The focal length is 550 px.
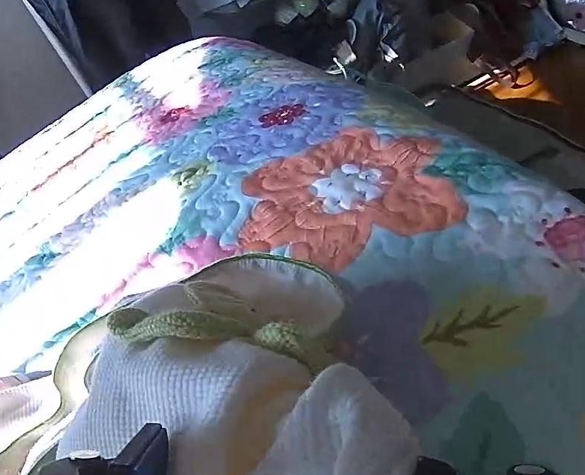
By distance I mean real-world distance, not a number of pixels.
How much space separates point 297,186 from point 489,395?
24.6cm

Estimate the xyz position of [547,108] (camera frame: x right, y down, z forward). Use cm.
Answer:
(70.9, -37.5, 142.6)

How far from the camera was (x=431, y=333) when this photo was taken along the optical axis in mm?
303

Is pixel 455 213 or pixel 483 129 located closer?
pixel 455 213

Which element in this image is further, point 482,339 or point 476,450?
point 482,339

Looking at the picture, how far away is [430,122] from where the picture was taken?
0.48 meters

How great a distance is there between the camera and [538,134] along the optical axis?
1.34m

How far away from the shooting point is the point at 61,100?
1253mm

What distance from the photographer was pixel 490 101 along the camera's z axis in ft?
4.97

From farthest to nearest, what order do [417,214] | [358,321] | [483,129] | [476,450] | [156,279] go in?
[483,129] → [156,279] → [417,214] → [358,321] → [476,450]

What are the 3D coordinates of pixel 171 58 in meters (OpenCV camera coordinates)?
(-0.197, -0.306, 0.897)

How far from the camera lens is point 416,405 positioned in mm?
271

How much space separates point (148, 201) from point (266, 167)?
126 millimetres

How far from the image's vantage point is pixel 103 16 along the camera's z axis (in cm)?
109.8

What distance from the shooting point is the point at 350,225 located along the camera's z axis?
1.299 ft

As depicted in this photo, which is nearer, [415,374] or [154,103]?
[415,374]

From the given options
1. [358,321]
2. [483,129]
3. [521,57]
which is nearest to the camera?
[358,321]

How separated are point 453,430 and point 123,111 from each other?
0.70 metres

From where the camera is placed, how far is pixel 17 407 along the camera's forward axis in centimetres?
31.0

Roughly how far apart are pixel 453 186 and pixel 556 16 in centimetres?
166.7

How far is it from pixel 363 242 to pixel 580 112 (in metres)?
1.28

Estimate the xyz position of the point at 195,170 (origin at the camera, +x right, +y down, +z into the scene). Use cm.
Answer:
(-9.3, -6.7, 54.3)

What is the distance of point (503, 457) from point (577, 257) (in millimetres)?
135
